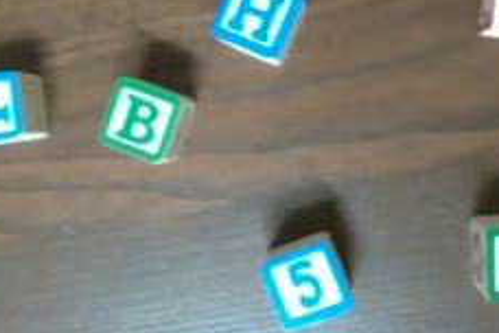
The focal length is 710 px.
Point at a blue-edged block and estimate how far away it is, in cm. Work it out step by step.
Location: (261, 9)
Opposite edges: (222, 2), (293, 30)
Span in pixels = sqrt((293 - 222)^2 + (30 - 2)^2) = 76 px
True span: about 3.2 cm
Distance = focal length * true span / span in pixels = 710 * 3.2 / 76 = 29.9 cm
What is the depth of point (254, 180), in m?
0.32
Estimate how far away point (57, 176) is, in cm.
34.0
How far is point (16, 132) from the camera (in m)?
0.31
